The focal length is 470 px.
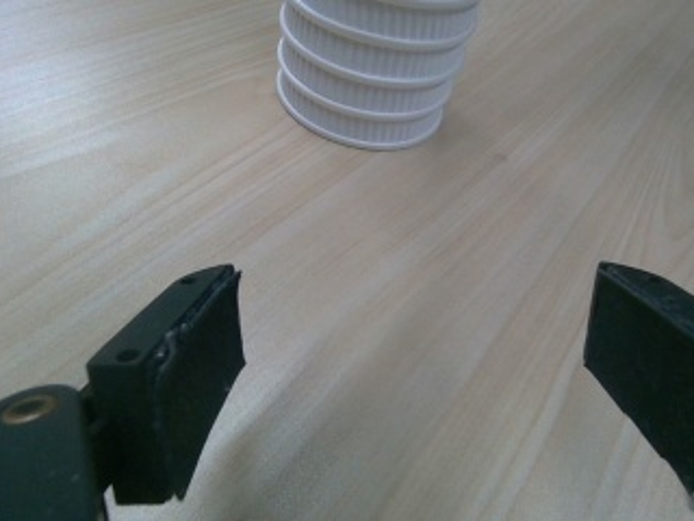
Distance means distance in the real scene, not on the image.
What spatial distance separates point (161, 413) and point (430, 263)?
119 mm

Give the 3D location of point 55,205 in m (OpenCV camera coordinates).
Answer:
(-0.095, -0.018, 0.158)

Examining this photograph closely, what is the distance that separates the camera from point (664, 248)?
7.65 inches

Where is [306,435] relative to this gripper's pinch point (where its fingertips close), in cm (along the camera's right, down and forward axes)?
(-2.6, 3.9, 1.2)

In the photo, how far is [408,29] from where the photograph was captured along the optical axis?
0.528ft

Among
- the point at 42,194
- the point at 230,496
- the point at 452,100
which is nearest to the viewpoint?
the point at 230,496

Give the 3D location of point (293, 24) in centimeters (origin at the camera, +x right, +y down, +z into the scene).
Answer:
(-2.0, -8.9, 17.8)

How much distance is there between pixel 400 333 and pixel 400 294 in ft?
0.048

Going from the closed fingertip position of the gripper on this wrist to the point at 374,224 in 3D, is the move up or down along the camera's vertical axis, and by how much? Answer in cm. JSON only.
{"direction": "up", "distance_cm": 2.1}

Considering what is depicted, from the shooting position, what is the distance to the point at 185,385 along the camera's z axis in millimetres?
71

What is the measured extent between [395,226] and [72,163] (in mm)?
117

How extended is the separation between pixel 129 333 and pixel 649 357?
0.081m

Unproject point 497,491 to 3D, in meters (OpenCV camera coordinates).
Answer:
(0.040, 0.062, 0.123)

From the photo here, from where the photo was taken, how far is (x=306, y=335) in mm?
143

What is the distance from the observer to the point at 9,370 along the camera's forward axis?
124 mm

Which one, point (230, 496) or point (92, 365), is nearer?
point (92, 365)

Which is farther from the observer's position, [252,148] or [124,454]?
[252,148]

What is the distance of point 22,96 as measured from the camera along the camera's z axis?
0.186 meters

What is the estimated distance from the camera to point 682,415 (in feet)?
0.223

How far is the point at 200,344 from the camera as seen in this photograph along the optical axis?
7.6 cm

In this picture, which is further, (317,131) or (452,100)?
(452,100)

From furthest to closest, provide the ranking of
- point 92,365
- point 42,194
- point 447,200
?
point 447,200, point 42,194, point 92,365

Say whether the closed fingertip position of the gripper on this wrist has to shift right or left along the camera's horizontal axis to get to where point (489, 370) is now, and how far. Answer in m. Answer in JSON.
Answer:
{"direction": "right", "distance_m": 0.030}

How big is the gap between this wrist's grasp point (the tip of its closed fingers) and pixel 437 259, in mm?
60

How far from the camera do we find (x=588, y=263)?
0.594ft

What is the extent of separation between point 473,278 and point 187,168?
0.113 metres
